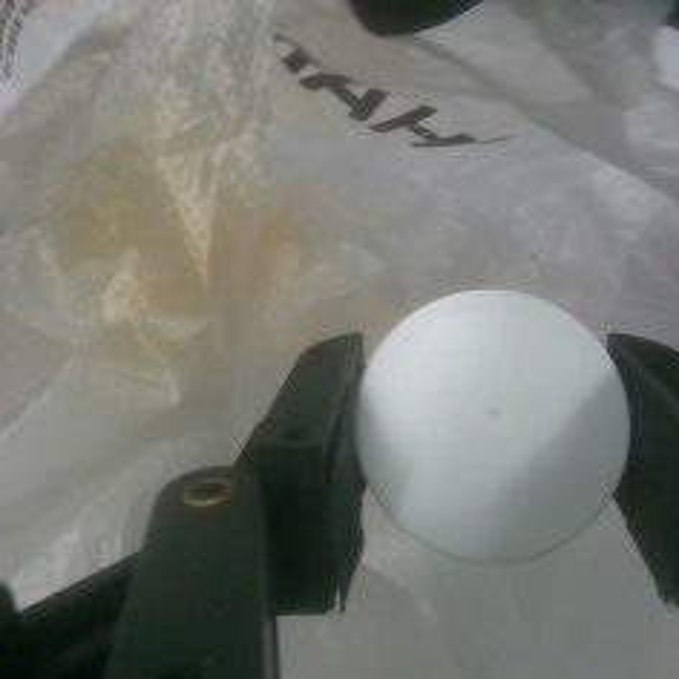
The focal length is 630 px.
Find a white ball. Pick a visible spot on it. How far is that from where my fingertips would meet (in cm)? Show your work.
Where the fingertips would meet: pixel (479, 387), depth ~ 11.4 cm
White ball: pixel (493, 421), depth ~ 7.7 cm
Forward = object depth - fingertip depth = 7.7 - 11.4 = -3.7 cm
Right of the fingertips ~ -0.1 cm
Down from the fingertips ~ 0.2 cm
Distance = sqrt(forward**2 + right**2 + down**2) = sqrt((-3.7)**2 + (-0.1)**2 + 0.2**2) = 3.7 cm
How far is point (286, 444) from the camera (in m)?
0.069
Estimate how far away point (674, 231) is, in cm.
27.7
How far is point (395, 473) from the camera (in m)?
0.077
